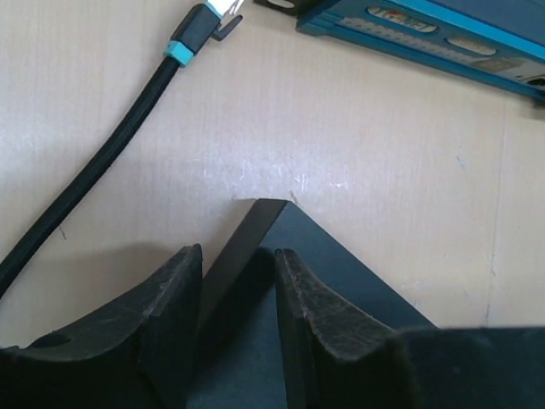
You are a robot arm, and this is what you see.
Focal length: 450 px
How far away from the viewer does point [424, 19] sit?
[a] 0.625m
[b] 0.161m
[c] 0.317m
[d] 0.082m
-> [b] 0.161m
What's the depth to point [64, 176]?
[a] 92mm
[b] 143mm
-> [b] 143mm
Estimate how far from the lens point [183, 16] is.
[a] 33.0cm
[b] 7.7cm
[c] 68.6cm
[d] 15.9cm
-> [d] 15.9cm
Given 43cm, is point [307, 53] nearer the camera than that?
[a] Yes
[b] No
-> [a] Yes
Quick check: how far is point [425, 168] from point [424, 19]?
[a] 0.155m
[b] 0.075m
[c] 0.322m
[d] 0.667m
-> [b] 0.075m
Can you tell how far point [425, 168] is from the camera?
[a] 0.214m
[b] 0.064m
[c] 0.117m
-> [a] 0.214m
